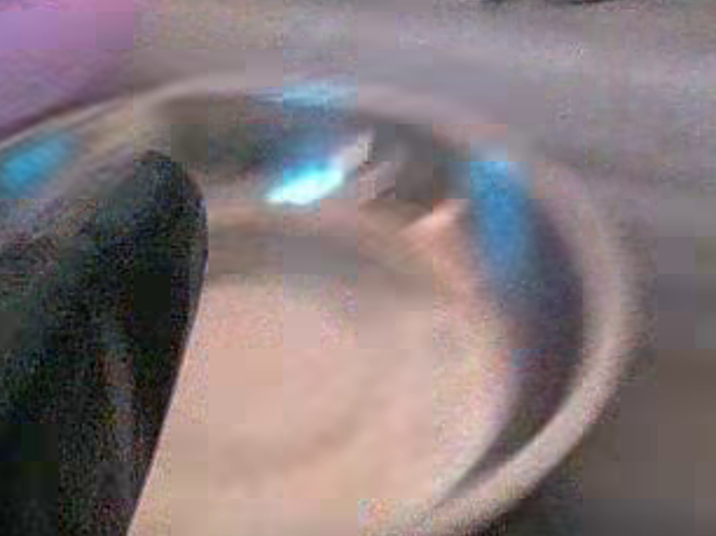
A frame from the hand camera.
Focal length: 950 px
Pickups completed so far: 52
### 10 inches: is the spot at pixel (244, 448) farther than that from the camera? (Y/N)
N

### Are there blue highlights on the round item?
Yes, there are bright blue highlights on it.

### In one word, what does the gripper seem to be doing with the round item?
Grasping

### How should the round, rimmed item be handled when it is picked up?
Grip it firmly by the rim and keep it level as it is lifted.

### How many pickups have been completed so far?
So far, 52 pickups have been completed.

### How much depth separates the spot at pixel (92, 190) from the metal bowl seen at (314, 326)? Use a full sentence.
The camera's distance to the metal bowl seen at (314, 326) is greater than its distance to the spot at pixel (92, 190) by 4.5 inches.

